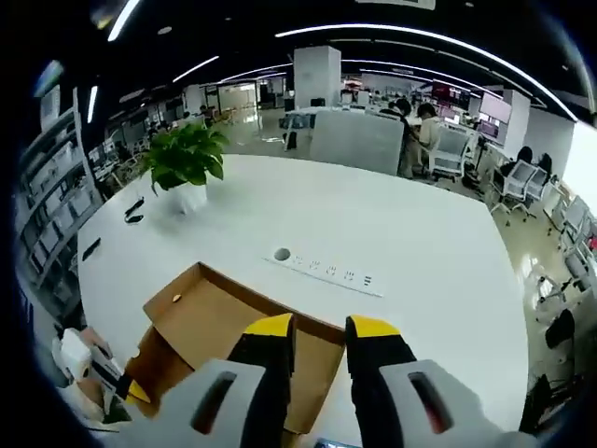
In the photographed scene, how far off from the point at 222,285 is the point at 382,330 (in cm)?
32.5

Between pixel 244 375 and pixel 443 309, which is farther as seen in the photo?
pixel 443 309

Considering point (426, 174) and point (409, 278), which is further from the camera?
point (426, 174)

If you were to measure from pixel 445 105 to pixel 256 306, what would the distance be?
3438mm

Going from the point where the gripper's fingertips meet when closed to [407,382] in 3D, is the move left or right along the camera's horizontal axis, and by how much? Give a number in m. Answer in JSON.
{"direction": "right", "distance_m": 0.020}

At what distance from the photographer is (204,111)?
14.933 ft

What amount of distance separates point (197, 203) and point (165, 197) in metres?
0.328

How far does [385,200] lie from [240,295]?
1.853ft

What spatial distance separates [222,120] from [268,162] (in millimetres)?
5482

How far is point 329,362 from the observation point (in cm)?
23.4

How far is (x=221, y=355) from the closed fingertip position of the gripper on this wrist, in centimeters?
21.6

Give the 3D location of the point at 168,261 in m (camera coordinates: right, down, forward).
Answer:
(-0.433, 0.101, 0.455)

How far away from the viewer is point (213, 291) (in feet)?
1.070

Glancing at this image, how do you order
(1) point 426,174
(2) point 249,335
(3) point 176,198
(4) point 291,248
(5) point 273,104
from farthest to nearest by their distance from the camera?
(5) point 273,104, (1) point 426,174, (3) point 176,198, (4) point 291,248, (2) point 249,335

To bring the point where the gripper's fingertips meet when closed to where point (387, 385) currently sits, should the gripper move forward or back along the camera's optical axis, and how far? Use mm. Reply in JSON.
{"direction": "back", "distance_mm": 81}

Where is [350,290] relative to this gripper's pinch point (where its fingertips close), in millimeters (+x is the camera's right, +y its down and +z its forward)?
(64, 78, 270)

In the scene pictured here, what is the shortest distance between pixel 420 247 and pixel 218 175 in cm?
68.4

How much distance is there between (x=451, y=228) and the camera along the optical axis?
0.542 meters

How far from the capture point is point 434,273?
0.411 metres

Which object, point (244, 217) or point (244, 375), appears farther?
point (244, 217)

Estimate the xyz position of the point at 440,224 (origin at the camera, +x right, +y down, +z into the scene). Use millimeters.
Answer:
(418, -11, 557)

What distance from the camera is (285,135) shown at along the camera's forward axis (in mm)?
3601

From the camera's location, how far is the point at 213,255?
18.89 inches

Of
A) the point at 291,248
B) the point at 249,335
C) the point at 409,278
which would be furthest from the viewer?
the point at 291,248

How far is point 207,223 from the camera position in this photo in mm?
587

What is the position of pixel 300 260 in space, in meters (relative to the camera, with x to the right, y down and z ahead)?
(-0.033, 0.079, 0.464)

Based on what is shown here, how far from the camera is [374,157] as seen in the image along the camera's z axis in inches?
34.05
